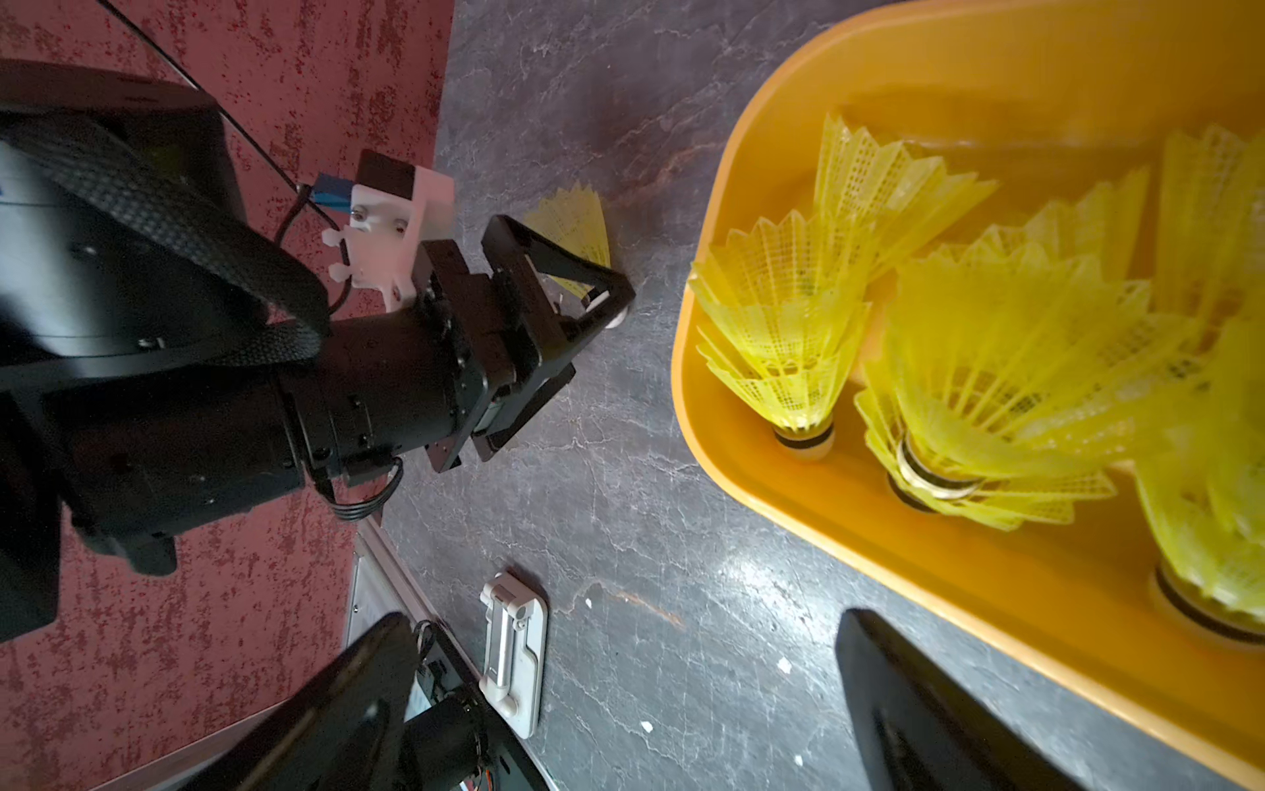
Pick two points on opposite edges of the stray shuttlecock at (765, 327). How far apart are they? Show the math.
Physical span ≈ 5.1 cm
Opposite edges: (708, 316), (857, 347)
Apparent span = √((857 − 708)² + (347 − 316)²) = 152 px
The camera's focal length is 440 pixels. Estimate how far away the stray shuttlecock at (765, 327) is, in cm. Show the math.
Distance from the camera = focal length × physical span / apparent span = 440 × 5.1 / 152 = 14.8 cm
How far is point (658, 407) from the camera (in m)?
0.281
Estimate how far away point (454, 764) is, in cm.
37.5
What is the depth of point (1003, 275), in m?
0.129
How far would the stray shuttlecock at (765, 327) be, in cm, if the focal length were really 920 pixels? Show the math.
Distance from the camera = focal length × physical span / apparent span = 920 × 5.1 / 152 = 30.9 cm
